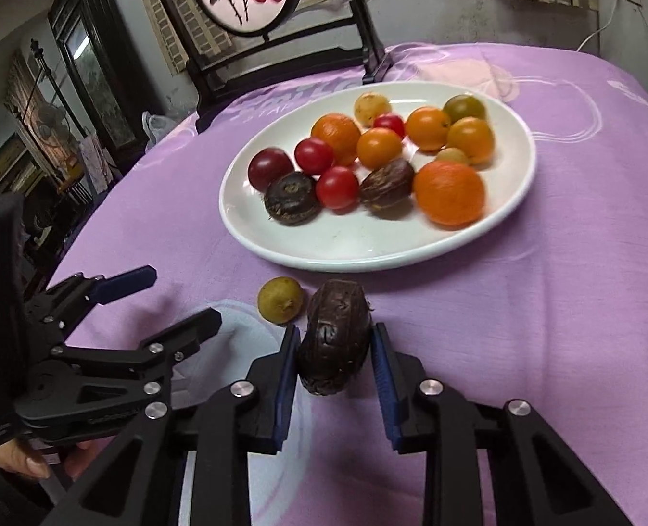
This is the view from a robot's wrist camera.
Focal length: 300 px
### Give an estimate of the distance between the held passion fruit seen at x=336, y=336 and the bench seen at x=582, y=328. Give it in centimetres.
Looks like 12.4 centimetres.

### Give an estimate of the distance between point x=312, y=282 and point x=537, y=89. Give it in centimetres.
Looks like 32.4 centimetres.

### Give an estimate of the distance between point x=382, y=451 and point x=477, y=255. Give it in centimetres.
Looks like 11.8 centimetres.

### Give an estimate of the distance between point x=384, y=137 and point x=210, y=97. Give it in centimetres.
Looks like 47.2 centimetres.

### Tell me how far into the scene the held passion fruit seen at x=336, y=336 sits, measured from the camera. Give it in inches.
Roughly 3.9 inches.

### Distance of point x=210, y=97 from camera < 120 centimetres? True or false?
true

